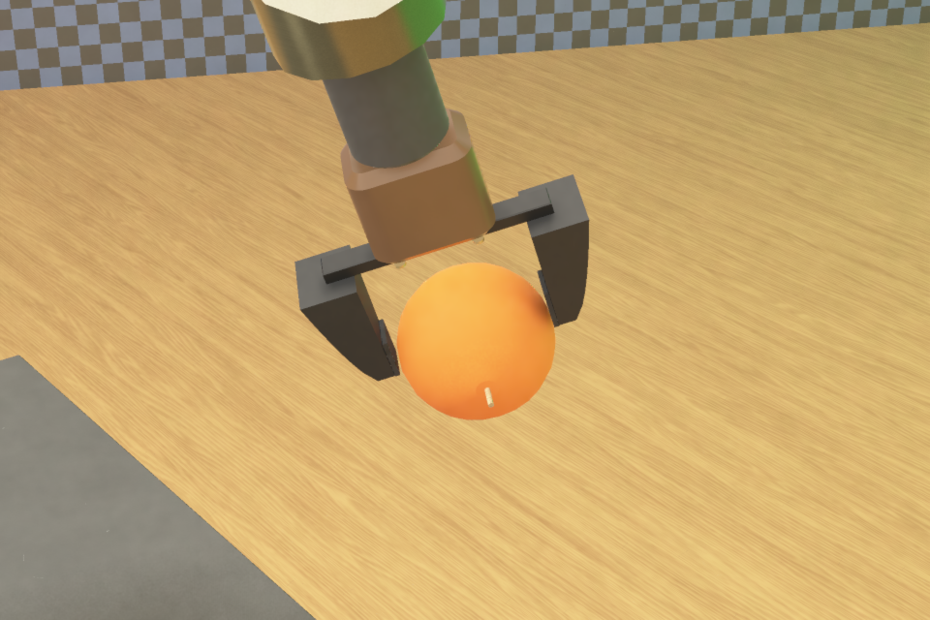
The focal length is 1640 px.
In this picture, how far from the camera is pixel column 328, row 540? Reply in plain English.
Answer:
Pixel column 328, row 540 sits about 2.26 m away.
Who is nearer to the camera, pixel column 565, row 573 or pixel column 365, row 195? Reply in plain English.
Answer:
Pixel column 365, row 195, I think.
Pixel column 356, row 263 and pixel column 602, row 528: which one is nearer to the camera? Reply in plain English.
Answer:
Pixel column 356, row 263 is in front.
